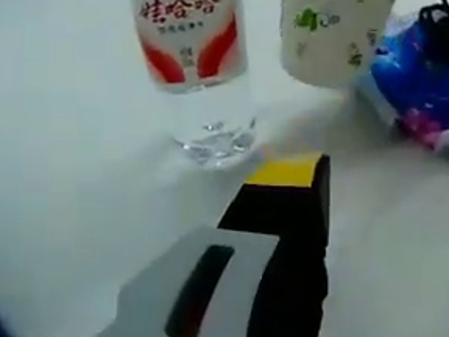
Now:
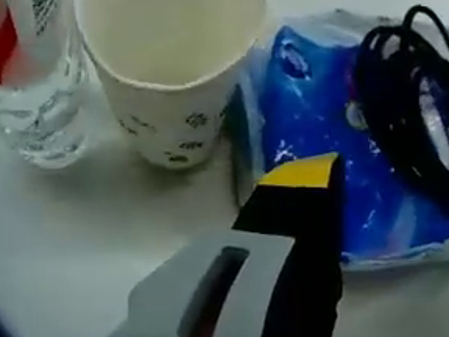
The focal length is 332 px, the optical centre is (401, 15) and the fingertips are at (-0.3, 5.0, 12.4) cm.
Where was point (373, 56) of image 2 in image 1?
[428, 22]
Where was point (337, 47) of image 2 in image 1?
[402, 30]
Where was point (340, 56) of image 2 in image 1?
[407, 32]
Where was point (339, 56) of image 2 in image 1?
[406, 33]
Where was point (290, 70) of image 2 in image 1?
[379, 53]
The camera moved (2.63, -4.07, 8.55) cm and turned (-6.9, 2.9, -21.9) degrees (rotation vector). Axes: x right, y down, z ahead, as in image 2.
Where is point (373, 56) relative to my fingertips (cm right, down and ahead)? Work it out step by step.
Match in image 1: (428, 22)
Lens distortion: small
Without the rotation = (428, 22) rotated by (6.9, -2.9, 21.9) degrees = (415, -11)
Shift in y = -11 − 56 = -67 px
Pixels from centre = -11 − 15 = -26 px
Depth = (focal length × move down − pixels from centre × move ahead) ÷ shift = (332 × (-4.07) − (-26) × 8.55) ÷ (-67) = (-1351.24 − (-222.3)) ÷ (-67) = -1128.94 ÷ (-67) = 16.8 cm
Right of the camera = (x − centre x) × depth ÷ focal length = (373 − 401) × 16.8 ÷ 332 = -1.4 cm
Down from the camera = (y − centre y) × depth ÷ focal length = (56 − 15) × 16.8 ÷ 332 = 2.1 cm
From the fingertips = (right, down, depth) − fingertips = (-1.4, 2.1, 16.8) − (-0.3, 5.0, 12.4) = (-1.1, -2.9, 4.4) cm
Would the fingertips close on that exact spot? no
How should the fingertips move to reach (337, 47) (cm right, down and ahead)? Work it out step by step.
Match in image 1: (402, 30)
Lens distortion: small
Without the rotation = (402, 30) rotated by (6.9, -2.9, 21.9) degrees = (387, -13)
Shift in y = -13 − 47 = -60 px
Pixels from centre = -13 − 15 = -28 px
Depth = (focal length × move down − pixels from centre × move ahead) ÷ shift = (332 × (-4.07) − (-28) × 8.55) ÷ (-60) = (-1351.24 − (-239.4)) ÷ (-60) = -1111.84 ÷ (-60) = 18.5 cm
Right of the camera = (x − centre x) × depth ÷ focal length = (337 − 401) × 18.5 ÷ 332 = -3.6 cm
Down from the camera = (y − centre y) × depth ÷ focal length = (47 − 15) × 18.5 ÷ 332 = 1.8 cm
From the fingertips = (right, down, depth) − fingertips = (-3.6, 1.8, 18.5) − (-0.3, 5.0, 12.4) = (-3.3, -3.2, 6.1) cm
Would the fingertips close on that exact spot? no
